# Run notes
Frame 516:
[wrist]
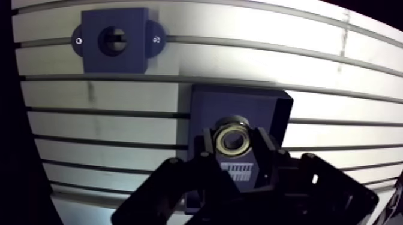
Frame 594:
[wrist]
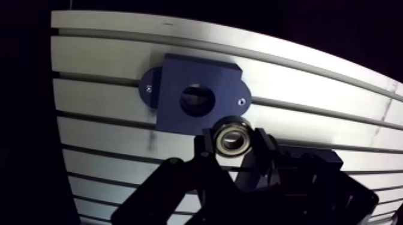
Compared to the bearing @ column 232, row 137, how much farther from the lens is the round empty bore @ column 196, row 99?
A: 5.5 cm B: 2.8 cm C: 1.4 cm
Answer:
A: 5.5 cm
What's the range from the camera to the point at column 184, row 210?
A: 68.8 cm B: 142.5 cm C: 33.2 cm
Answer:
C: 33.2 cm
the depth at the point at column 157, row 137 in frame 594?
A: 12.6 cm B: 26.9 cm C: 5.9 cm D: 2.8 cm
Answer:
B: 26.9 cm
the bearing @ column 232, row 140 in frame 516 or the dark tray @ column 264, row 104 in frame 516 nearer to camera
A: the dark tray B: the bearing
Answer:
B: the bearing
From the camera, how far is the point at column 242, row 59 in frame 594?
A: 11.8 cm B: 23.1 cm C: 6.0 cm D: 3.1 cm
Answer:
B: 23.1 cm
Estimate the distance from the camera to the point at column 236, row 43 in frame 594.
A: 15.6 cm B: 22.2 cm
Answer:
B: 22.2 cm
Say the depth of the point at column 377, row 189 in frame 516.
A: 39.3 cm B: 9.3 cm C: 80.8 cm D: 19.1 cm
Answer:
A: 39.3 cm
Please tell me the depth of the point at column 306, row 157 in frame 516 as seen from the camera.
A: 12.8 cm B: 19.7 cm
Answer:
A: 12.8 cm
